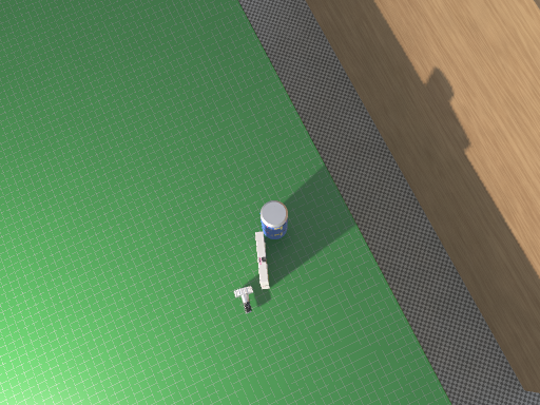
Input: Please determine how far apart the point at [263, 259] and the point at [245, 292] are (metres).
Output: Approximately 0.108 m.
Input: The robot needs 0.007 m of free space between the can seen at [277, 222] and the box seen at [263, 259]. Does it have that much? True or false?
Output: True.
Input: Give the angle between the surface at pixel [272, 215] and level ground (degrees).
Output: Approximately 0 degrees.
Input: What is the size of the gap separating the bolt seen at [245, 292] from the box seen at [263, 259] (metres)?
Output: Approximately 0.018 m.
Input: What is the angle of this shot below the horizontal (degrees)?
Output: Approximately 76 degrees.
